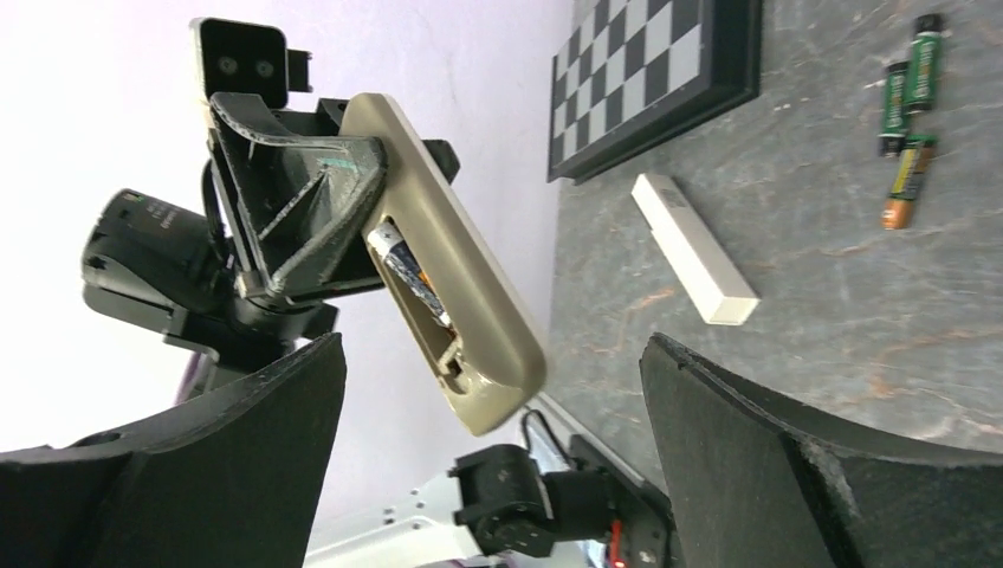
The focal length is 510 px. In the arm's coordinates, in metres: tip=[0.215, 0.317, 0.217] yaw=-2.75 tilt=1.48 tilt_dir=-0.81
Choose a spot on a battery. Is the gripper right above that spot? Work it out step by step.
Battery: at (920, 142)
Where the gripper would land: (503, 343)
Gap right in the picture ≈ -0.004 m
Gap up in the picture ≈ 0.101 m
Picture right, in the arm's axes = (cos(yaw), sin(yaw)) = (cos(-2.75), sin(-2.75)) = (-0.924, -0.382)
Picture up, in the arm's axes = (-sin(yaw), cos(yaw)) = (0.382, -0.924)
Move = gap right · picture right + gap up · picture up = -0.004 · (-0.924, -0.382) + 0.101 · (0.382, -0.924) = (0.042, -0.092) m
New position = tip + move = (0.215, 0.317) + (0.042, -0.092) = (0.257, 0.225) m
Distance to move = √(0.042² + (-0.092)²) = 0.101 m
Lined up (within 0.02 m)? 0.101 ≥ 0.02, so no
